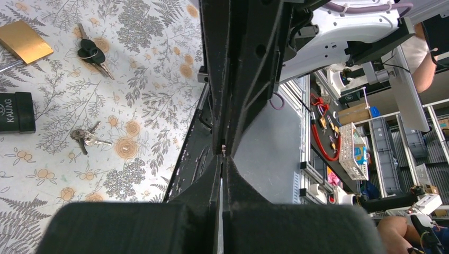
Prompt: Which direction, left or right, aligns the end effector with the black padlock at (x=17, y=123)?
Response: left

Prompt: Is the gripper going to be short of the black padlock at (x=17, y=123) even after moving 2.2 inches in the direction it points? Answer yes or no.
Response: yes

